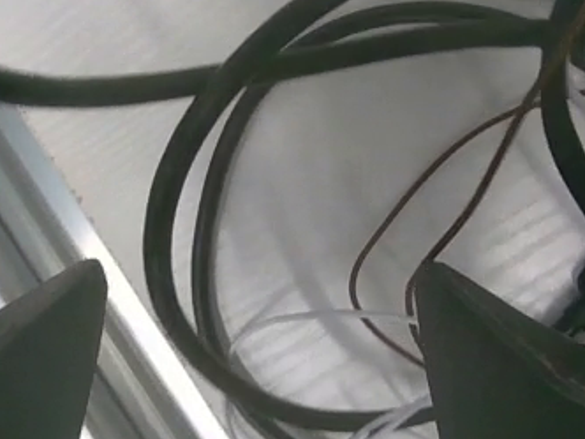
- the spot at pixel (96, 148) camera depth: 0.206 meters
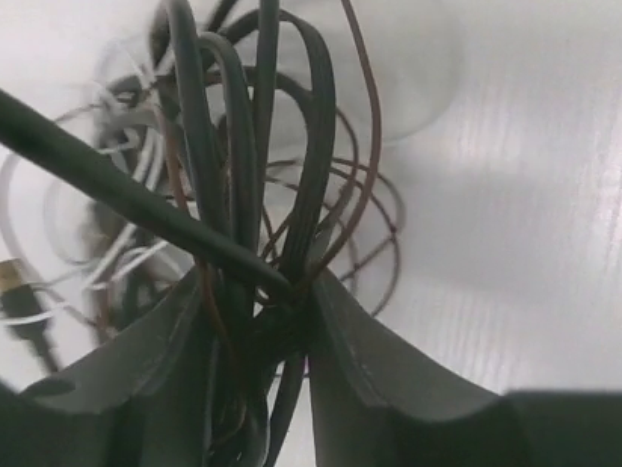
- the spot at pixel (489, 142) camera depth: 0.217 meters
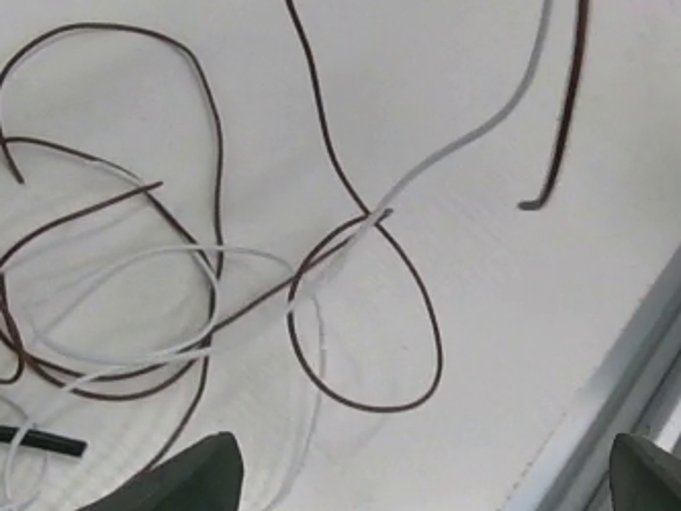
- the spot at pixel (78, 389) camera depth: 0.275 meters
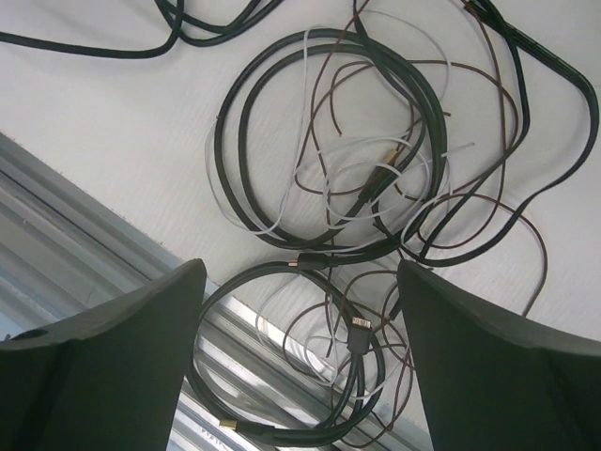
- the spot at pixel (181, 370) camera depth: 0.124 meters
